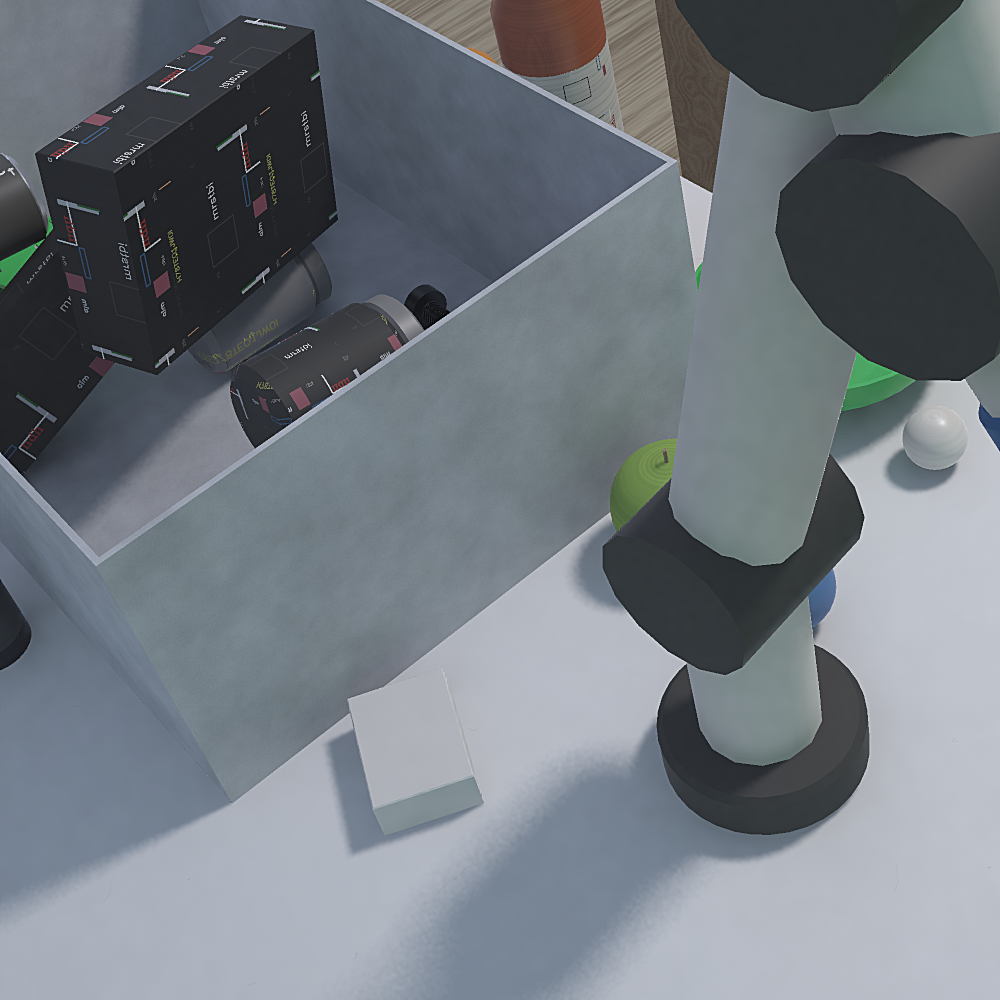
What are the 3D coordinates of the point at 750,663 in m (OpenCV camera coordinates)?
(0.125, 0.081, 0.869)

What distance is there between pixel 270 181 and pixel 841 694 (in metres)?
0.523

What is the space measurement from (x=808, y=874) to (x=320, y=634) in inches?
11.99

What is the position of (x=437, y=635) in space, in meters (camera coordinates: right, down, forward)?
(-0.039, 0.084, 1.076)

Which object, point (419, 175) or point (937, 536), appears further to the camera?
point (419, 175)

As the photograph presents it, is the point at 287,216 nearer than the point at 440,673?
No

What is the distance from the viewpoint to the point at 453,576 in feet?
3.470

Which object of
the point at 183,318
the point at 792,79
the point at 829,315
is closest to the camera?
the point at 792,79

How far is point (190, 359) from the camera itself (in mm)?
1312

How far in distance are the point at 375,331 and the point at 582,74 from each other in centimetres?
29.3

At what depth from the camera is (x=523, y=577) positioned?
1.103m

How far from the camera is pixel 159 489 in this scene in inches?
48.14

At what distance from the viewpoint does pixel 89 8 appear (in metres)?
1.383

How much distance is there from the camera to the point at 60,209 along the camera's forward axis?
1.081m

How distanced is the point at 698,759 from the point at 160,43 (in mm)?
813

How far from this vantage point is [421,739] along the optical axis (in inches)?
39.34

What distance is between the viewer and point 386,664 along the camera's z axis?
1059 millimetres
